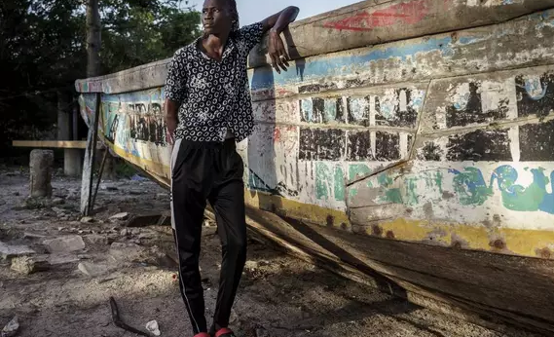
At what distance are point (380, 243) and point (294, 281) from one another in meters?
1.42

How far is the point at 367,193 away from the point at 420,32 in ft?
2.24

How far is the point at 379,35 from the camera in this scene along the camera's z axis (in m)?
2.13

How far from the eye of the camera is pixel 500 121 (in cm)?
182

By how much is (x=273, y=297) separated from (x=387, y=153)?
150cm

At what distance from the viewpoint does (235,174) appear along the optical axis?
2.37 m

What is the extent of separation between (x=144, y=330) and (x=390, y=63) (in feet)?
5.87

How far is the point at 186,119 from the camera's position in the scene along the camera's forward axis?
7.66ft

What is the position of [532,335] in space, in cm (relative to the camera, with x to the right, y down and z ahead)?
(129, 84, 265)

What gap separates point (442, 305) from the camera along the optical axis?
297cm

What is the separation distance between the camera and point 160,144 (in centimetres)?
408

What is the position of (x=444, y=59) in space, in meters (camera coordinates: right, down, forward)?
(0.62, -0.40, 1.95)

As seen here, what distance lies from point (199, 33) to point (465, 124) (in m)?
13.8

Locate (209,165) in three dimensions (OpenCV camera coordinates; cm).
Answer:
(-30, -2, 231)

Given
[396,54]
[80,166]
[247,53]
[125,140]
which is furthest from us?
[80,166]

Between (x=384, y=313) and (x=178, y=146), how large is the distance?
157 cm

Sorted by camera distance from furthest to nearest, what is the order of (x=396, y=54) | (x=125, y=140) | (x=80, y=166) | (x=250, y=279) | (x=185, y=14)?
(x=185, y=14) → (x=80, y=166) → (x=125, y=140) → (x=250, y=279) → (x=396, y=54)

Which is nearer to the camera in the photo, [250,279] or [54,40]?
[250,279]

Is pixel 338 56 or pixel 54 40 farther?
pixel 54 40

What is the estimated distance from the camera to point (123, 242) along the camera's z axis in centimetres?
461

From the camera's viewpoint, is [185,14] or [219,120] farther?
[185,14]

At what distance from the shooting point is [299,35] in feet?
8.12

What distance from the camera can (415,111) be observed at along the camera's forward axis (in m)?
2.05
